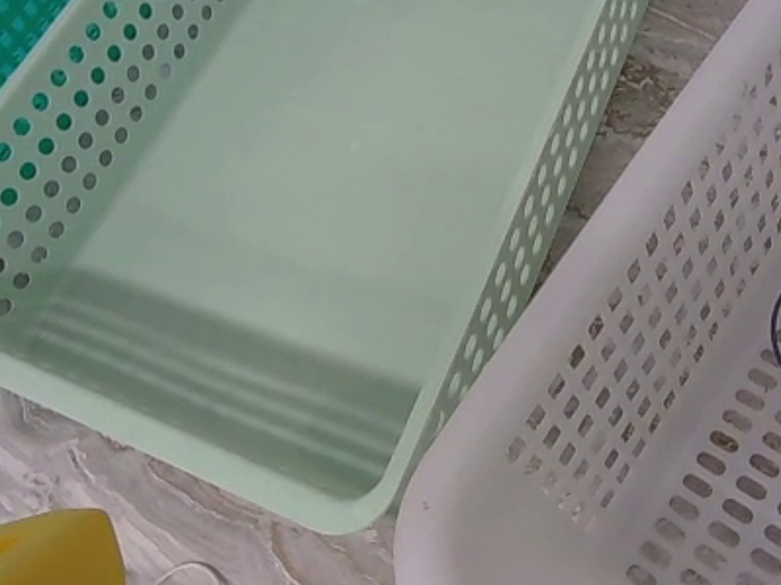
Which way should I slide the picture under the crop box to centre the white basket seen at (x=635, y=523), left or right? Left.
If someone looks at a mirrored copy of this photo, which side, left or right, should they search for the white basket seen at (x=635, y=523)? Left.
